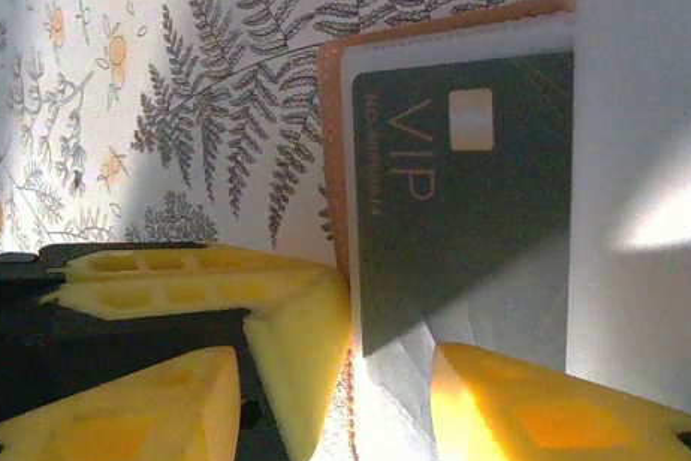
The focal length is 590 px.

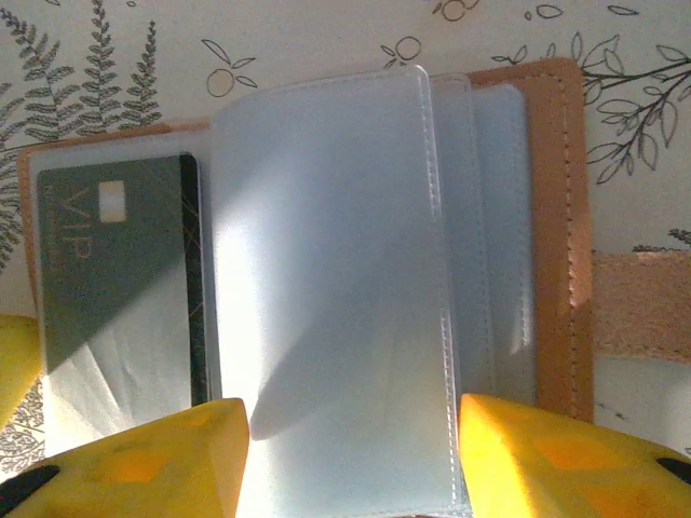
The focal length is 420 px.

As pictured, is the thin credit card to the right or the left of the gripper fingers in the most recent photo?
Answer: Left.
